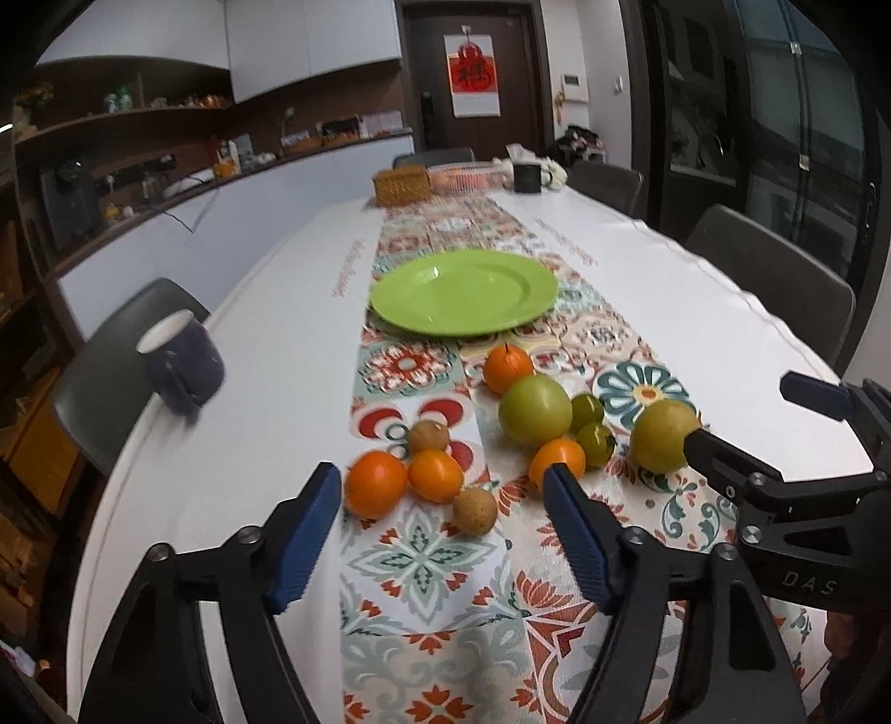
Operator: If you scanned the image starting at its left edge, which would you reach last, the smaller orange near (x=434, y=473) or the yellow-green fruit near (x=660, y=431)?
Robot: The yellow-green fruit
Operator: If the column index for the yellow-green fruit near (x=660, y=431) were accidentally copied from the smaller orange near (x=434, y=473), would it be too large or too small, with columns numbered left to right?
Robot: Too small
